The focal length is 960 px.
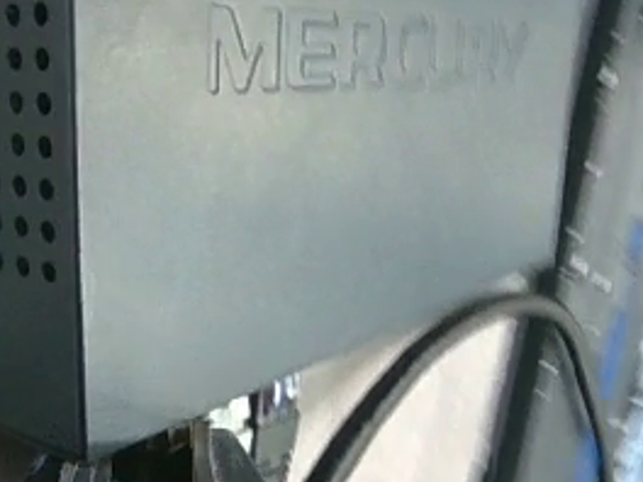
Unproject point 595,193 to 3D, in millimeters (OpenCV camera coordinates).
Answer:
(92, -15, 347)

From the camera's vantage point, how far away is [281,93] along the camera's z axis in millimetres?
139

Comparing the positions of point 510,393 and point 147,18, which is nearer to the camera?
point 147,18

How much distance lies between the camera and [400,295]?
0.179m

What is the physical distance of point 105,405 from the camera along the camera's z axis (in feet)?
0.382

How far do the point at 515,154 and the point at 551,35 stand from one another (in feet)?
0.090

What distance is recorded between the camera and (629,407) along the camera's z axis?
415 millimetres

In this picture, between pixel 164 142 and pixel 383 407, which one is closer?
pixel 164 142

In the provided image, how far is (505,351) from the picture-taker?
0.990ft

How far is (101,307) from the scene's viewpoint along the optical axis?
0.374ft

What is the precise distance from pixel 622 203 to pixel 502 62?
18.5 cm

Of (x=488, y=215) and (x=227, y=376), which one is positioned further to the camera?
(x=488, y=215)

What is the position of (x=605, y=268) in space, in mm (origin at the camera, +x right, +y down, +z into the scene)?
(101, 11, 366)

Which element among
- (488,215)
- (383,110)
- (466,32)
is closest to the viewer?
(383,110)

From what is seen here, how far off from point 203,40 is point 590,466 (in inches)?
12.44

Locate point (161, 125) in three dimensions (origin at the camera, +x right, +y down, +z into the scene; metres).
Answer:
(-0.020, -0.014, 0.119)

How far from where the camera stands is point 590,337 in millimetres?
364

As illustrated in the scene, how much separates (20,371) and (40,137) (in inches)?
1.21

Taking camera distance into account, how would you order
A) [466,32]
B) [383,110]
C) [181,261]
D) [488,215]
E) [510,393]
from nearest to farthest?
1. [181,261]
2. [383,110]
3. [466,32]
4. [488,215]
5. [510,393]

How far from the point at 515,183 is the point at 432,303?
0.040 m

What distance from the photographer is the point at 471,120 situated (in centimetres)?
19.1

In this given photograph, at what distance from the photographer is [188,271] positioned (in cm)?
12.7
